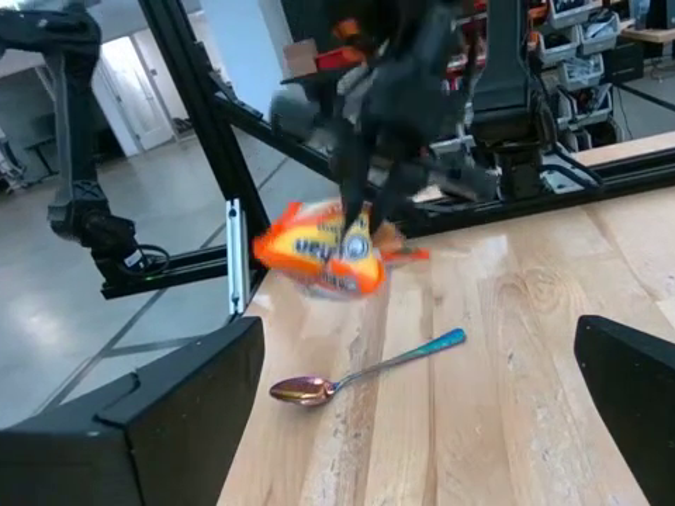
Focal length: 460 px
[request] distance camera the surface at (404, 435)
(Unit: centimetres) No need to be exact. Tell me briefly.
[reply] Depth: 32 cm.
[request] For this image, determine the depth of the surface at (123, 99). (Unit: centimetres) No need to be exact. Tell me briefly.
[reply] About 504 cm.
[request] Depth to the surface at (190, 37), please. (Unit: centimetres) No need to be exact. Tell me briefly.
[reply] Looks like 53 cm.
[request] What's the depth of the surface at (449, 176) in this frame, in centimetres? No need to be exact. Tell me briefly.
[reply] That's 35 cm.
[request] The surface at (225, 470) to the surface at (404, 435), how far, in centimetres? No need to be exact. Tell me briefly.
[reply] I'd say 26 cm.
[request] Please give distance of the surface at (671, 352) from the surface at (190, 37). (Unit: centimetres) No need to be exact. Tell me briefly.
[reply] roughly 57 cm
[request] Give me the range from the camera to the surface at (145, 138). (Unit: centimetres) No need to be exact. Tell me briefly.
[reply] 520 cm, roughly.
